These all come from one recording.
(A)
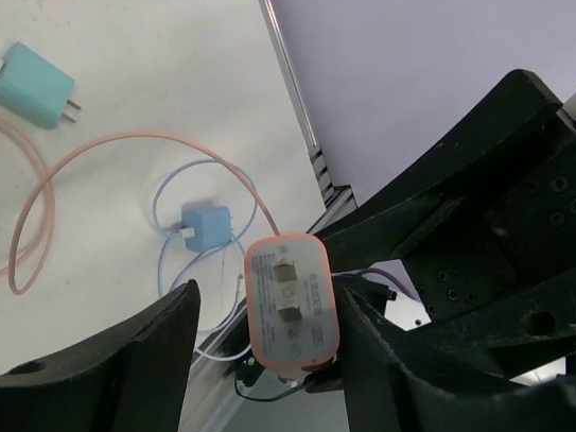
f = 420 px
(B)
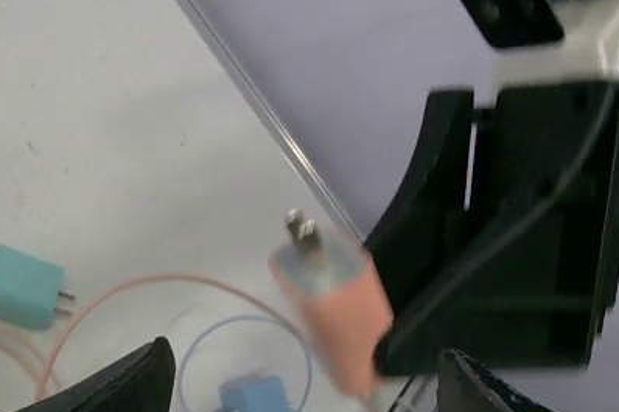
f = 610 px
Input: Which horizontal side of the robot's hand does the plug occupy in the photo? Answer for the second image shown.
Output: left
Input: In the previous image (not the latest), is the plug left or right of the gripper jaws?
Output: left
